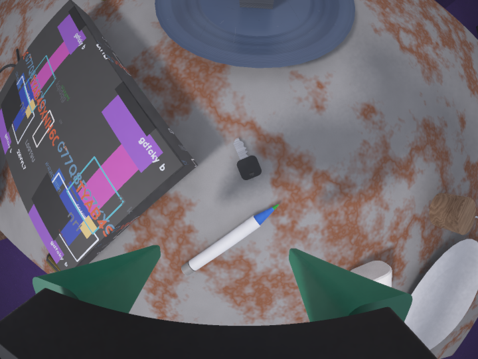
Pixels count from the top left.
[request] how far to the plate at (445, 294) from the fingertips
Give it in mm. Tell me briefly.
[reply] roughly 328 mm
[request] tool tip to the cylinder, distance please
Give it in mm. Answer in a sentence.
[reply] I estimate 226 mm.
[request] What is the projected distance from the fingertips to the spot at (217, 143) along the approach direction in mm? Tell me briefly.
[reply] Around 63 mm to go.
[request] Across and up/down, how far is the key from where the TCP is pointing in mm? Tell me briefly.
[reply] Roughly 16 mm to the right and 57 mm up.
